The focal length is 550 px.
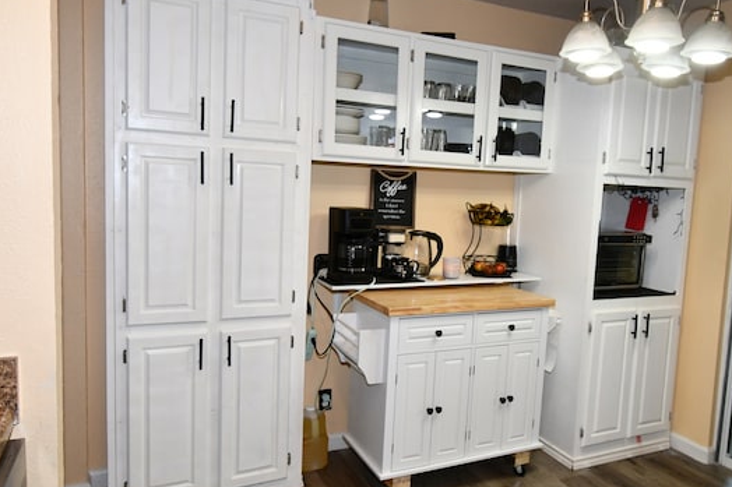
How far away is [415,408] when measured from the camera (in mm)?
2731

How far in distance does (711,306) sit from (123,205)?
325 cm

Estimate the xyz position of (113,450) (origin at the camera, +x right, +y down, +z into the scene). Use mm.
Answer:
(-1093, 898, 2444)

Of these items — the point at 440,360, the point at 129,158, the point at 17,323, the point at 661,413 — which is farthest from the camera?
the point at 661,413

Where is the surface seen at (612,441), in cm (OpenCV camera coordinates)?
(147, 118, 322)

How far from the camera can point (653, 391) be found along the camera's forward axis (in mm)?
3273

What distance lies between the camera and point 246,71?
247 cm

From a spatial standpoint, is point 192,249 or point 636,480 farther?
point 636,480

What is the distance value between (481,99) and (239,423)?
209cm

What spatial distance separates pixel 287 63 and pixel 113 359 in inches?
59.4

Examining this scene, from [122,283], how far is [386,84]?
1.58 meters

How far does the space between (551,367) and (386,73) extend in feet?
6.20

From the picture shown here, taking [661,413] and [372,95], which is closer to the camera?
[372,95]

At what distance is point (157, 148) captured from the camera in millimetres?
2368

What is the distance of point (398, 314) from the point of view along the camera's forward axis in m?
2.59

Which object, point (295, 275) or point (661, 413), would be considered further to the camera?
point (661, 413)

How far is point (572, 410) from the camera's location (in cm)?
311

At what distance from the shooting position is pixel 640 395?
10.6 ft

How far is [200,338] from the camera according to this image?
2.52 meters

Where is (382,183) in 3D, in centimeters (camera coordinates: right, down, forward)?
(9, -35, 316)

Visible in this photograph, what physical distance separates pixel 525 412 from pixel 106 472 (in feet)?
7.14

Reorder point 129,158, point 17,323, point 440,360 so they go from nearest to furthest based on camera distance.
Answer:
1. point 17,323
2. point 129,158
3. point 440,360

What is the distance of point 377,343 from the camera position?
8.91 ft
